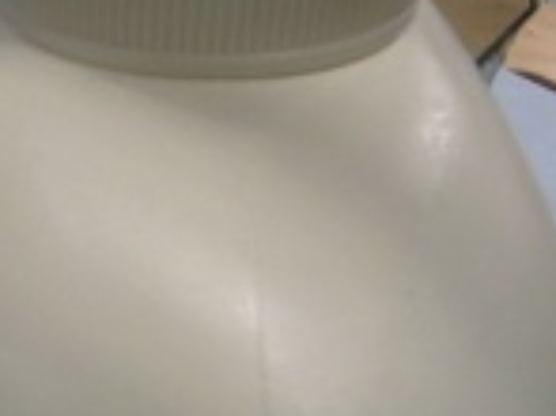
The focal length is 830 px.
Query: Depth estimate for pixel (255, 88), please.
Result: 7 centimetres
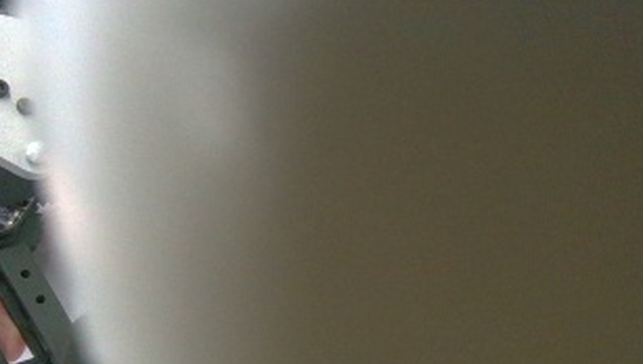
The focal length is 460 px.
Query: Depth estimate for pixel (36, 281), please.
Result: 16 centimetres
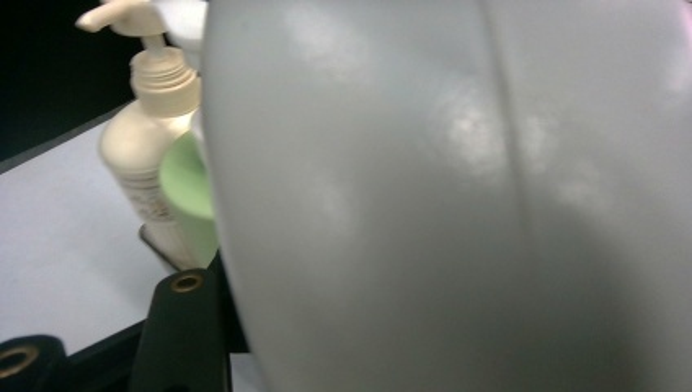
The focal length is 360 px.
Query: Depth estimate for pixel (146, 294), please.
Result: 33 centimetres
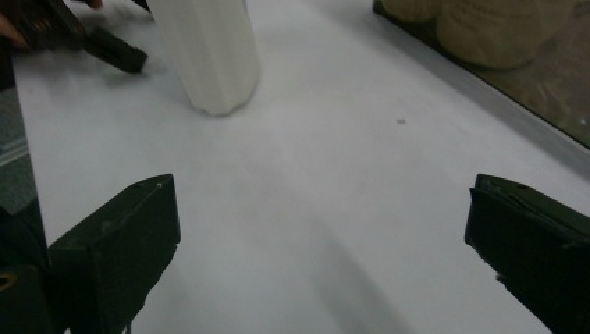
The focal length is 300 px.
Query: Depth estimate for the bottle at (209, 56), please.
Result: 19 centimetres
